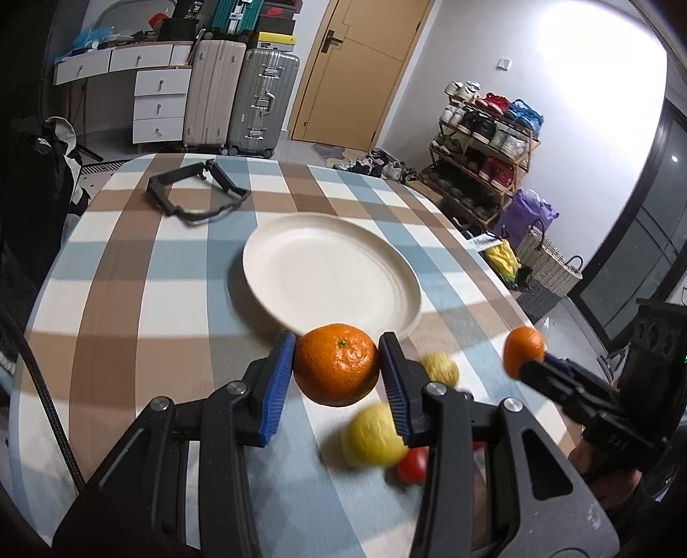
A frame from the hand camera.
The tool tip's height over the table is 0.090 m.
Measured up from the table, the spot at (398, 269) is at 0.016 m.
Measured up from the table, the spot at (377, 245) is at 0.019 m.
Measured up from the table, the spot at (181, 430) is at 0.106 m.
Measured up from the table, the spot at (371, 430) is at 0.044 m.
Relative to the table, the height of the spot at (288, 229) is 0.017 m.
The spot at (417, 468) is 0.024 m above the table.
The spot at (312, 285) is 0.000 m above the table.
